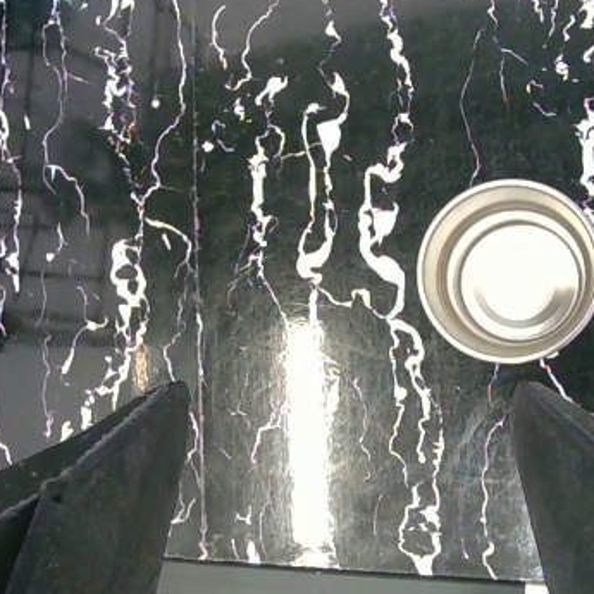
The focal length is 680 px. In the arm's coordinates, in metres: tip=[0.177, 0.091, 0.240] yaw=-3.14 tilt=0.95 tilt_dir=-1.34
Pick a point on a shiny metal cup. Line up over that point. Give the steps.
Shiny metal cup: pixel (512, 262)
Going straight down, the gripper lands at: (483, 364)
Error right in the picture ≈ 0.017 m
Error up in the picture ≈ 0.054 m
Picture right, in the arm's axes = (cos(yaw), sin(yaw)) = (cos(-3.14), sin(-3.14)) = (-1.000, -0.002)
Picture up, in the arm's axes = (-sin(yaw), cos(yaw)) = (0.002, -1.000)
Move = error right × picture right + error up × picture up = 0.017 × (-1.000, -0.002) + 0.054 × (0.002, -1.000) = (-0.017, -0.054) m
Target = tip + move = (0.177, 0.091) + (-0.017, -0.054) = (0.160, 0.037) m
Distance to move = √((-0.017)² + (-0.054)²) = 0.057 m
Lined up already (within 0.02 m)? 0.057 ≥ 0.02, so no
